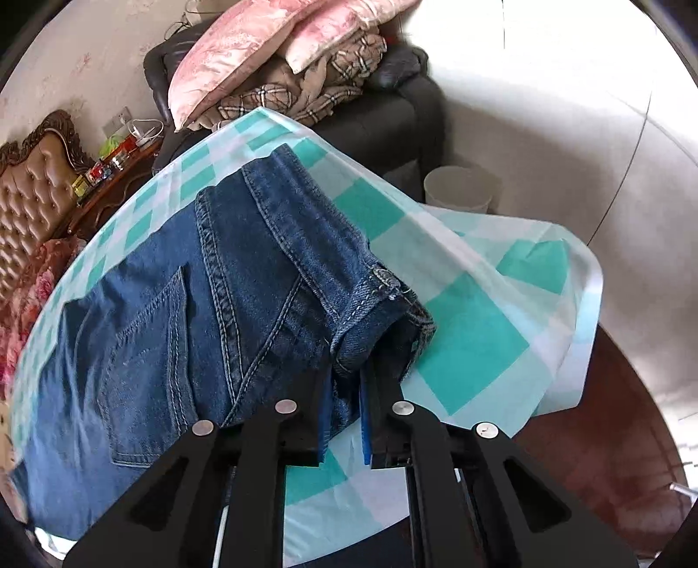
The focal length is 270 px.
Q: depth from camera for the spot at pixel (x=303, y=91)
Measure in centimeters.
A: Close to 57.7 cm.
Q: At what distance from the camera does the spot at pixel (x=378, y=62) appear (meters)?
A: It's 0.590 m away.
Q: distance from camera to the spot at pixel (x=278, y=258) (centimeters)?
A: Estimated at 15.3 cm.
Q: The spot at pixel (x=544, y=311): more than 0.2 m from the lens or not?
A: No.
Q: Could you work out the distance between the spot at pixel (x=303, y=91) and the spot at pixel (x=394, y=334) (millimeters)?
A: I'd say 737 mm.
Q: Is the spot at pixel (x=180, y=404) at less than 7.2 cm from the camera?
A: No.
